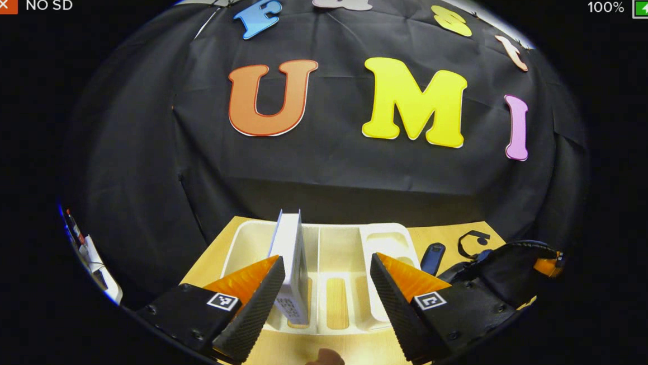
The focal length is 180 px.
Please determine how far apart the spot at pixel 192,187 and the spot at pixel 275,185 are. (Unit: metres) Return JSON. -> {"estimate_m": 0.404}
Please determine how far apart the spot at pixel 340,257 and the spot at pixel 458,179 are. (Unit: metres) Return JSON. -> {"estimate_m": 0.514}
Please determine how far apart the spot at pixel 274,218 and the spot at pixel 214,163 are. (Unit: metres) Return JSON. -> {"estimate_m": 0.319}
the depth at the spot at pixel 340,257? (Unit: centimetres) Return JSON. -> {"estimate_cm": 36.5}
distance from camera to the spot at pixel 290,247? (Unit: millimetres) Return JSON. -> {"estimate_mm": 211}
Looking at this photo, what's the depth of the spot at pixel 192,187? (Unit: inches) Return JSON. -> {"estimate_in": 24.0}
